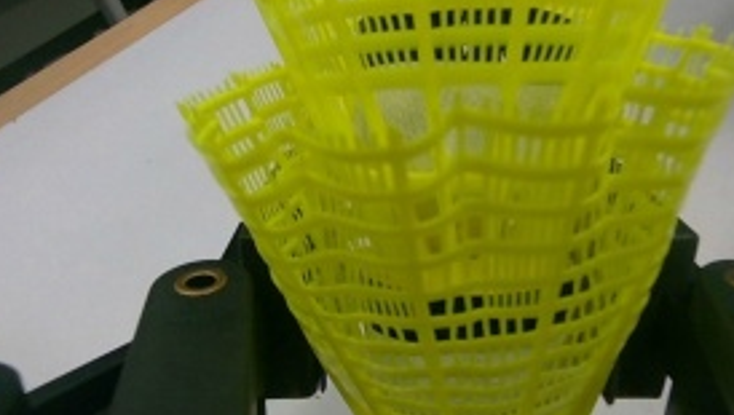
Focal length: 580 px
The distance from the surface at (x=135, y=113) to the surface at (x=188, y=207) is 11 cm.
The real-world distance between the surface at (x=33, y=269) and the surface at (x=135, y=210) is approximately 5 cm.
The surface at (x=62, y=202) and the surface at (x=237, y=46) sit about 15 cm from each other.
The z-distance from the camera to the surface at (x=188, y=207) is 27 cm.
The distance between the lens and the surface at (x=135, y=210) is 28 cm.
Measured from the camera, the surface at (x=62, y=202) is 29 cm away.
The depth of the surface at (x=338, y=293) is 7 cm.
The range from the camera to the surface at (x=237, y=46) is 38 cm.
